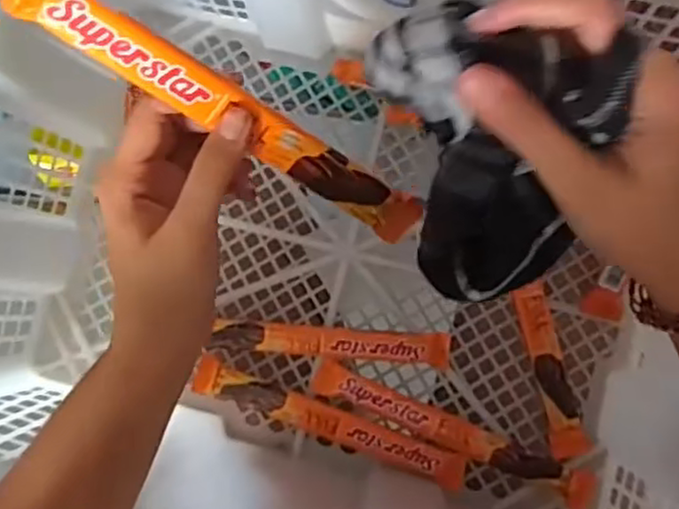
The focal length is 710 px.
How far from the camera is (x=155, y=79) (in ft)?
0.921

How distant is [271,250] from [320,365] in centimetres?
9.3

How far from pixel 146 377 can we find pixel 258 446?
22.5 centimetres

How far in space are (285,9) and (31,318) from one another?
296 mm

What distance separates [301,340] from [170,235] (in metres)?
0.241

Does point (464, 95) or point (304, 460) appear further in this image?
point (304, 460)

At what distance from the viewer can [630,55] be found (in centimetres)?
22.6

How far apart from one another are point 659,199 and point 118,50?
0.211 m

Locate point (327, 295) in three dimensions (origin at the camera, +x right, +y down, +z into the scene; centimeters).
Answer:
(-1.0, 2.9, 53.5)

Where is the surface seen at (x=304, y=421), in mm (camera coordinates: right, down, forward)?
(-26, 118, 516)

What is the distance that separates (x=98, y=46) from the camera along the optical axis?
26.9 cm

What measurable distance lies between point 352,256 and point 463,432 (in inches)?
5.81

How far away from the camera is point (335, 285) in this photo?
533mm

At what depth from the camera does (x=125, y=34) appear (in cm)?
27.0

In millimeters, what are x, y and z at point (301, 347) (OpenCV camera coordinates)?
(-28, 66, 519)

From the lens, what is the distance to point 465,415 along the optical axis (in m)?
0.516

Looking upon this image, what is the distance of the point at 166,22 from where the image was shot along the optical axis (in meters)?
0.558

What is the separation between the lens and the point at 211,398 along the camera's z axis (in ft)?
1.735

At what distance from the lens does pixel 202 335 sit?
32.1cm

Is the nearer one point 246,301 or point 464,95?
point 464,95
